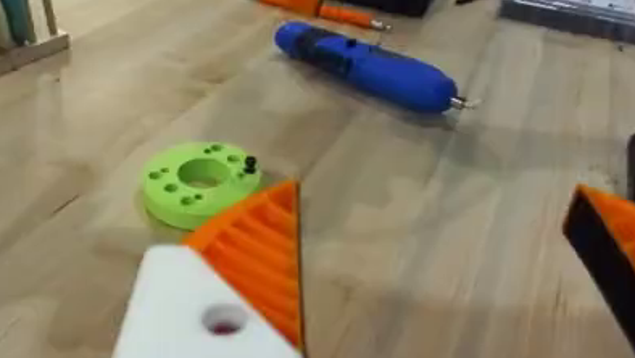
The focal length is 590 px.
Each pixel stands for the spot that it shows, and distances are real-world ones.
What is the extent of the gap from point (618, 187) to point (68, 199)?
17.56 inches

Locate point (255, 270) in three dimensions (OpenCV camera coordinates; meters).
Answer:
(-0.016, 0.023, 0.148)

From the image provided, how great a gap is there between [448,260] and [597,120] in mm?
291

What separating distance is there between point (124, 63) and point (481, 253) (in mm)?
406

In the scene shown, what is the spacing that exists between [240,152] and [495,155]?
0.229 metres

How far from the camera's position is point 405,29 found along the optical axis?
747 mm

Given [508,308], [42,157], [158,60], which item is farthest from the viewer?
[158,60]

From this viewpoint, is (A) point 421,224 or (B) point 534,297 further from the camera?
(A) point 421,224

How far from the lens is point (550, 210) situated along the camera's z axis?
47.3 cm

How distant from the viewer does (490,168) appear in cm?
51.1

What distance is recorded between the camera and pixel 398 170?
0.495 m

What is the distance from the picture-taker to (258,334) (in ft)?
0.408

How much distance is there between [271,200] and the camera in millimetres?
172

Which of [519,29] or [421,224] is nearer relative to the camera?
[421,224]

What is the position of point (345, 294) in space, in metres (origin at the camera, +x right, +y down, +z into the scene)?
(0.018, 0.074, 0.379)

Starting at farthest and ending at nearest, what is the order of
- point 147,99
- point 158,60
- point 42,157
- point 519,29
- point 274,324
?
point 519,29 → point 158,60 → point 147,99 → point 42,157 → point 274,324

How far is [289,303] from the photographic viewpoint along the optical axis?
13.9 cm

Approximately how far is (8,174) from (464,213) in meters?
0.352

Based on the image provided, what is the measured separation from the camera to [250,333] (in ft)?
0.409

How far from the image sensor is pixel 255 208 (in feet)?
0.557

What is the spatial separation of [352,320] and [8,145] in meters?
0.314

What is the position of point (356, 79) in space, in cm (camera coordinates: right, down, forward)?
(4.0, -10.0, 59.2)

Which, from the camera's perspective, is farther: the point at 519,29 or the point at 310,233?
the point at 519,29
